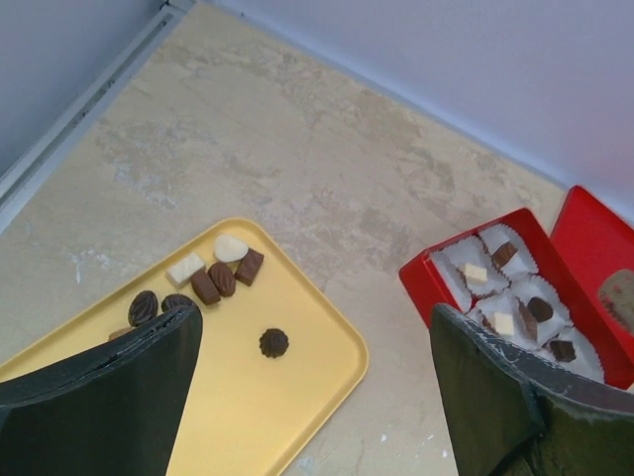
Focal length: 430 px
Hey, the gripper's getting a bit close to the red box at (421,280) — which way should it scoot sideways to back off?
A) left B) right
A)
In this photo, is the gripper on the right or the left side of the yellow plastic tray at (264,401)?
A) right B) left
A)
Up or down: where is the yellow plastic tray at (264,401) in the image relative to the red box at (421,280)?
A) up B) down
B)
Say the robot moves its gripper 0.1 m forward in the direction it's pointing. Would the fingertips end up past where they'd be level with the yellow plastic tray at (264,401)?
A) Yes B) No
A)
